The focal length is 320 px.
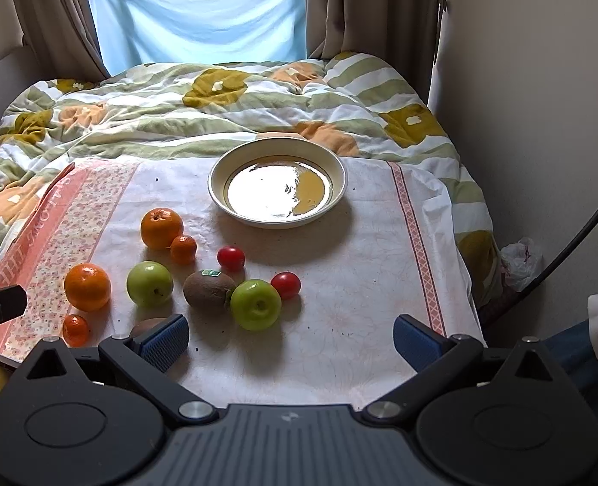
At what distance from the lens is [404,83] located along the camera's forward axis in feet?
3.453

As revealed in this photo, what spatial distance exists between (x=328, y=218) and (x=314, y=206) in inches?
1.04

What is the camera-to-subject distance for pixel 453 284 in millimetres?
346

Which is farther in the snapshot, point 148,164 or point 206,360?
point 148,164

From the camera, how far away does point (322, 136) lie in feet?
2.888

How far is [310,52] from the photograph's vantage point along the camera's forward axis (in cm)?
132.6

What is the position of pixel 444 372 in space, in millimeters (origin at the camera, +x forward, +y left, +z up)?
(70, -37, -33)

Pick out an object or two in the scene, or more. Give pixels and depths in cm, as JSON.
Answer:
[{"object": "bowl", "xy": [278, 184], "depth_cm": 48.1}]

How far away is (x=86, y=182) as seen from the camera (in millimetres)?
502

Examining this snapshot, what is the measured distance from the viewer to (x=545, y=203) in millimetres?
675

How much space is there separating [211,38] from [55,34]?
88.3 centimetres

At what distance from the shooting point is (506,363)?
68 mm

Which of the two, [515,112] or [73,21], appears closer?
[515,112]

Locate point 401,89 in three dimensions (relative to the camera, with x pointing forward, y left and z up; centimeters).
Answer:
(103.9, -38.2, 56.2)

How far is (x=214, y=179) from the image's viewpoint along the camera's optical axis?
0.453 m

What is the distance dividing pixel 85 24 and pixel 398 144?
165.1cm

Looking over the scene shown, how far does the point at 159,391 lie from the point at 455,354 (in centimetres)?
7.7

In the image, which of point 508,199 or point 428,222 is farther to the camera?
point 508,199
